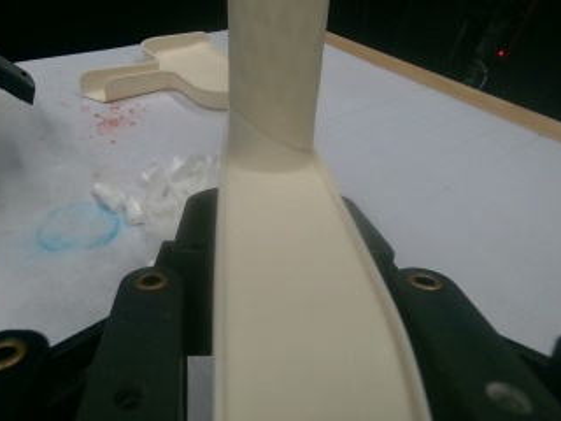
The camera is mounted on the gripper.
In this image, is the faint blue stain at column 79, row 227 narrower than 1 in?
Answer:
no
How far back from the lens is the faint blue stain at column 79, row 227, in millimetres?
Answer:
232
